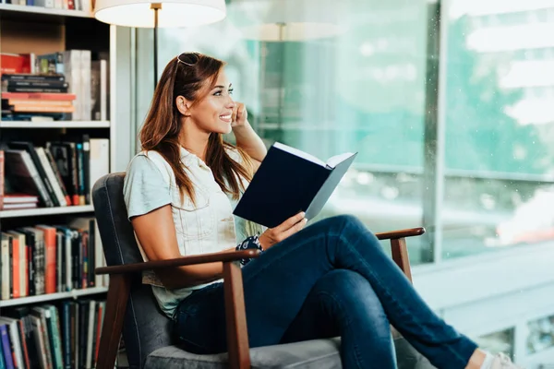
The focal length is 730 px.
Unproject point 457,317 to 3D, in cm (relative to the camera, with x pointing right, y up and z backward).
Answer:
(68, -50, -275)

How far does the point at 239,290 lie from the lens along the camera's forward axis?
161 cm

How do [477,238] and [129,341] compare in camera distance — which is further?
[477,238]

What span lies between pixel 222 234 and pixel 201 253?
0.08m

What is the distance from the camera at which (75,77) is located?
8.91 feet

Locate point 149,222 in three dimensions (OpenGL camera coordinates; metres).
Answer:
(-0.32, -0.10, -1.83)

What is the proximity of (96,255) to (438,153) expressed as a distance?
1.34 metres

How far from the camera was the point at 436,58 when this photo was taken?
2.62m

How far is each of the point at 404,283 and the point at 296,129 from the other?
1.05 meters

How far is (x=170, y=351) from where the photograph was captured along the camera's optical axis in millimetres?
1834

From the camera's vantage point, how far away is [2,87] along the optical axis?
255 centimetres

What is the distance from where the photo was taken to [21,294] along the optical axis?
2.62m

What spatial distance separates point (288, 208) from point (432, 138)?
3.45ft

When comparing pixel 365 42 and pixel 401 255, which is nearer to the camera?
pixel 401 255

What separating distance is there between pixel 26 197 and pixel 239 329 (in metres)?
1.34

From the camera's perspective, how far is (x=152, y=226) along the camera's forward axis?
1828 millimetres

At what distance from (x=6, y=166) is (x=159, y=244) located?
3.79ft

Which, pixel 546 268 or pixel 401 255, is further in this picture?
pixel 546 268

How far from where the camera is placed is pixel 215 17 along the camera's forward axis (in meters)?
2.57

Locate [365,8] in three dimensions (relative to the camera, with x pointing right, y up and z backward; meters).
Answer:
(0.31, 0.62, -2.59)

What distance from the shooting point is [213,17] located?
258cm
